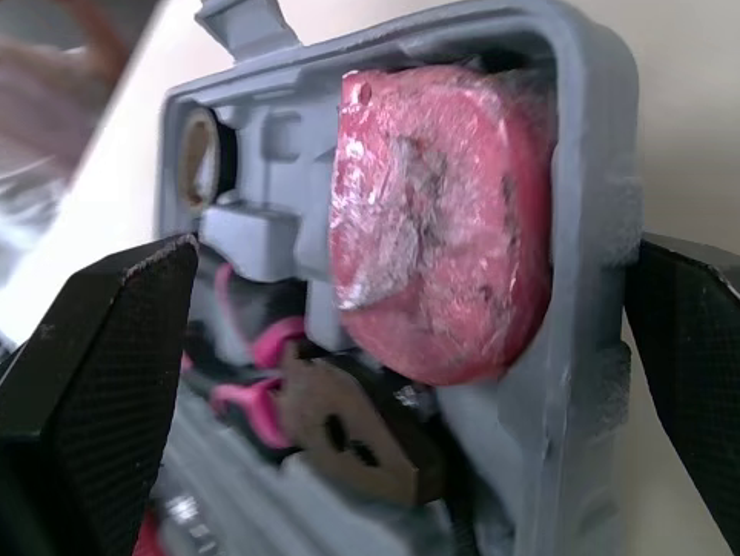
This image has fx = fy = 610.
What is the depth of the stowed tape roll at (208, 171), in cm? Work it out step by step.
Real size ≈ 3.3 cm
Edges: (208, 108), (208, 206)
Size in pixels = 206 - 108 = 98 px
Depth = focal length · real size / size in pixels = 610 · 3.3 / 98 = 20.5 cm
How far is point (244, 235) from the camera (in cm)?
17.4
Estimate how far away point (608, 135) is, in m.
0.081
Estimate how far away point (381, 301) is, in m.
0.109
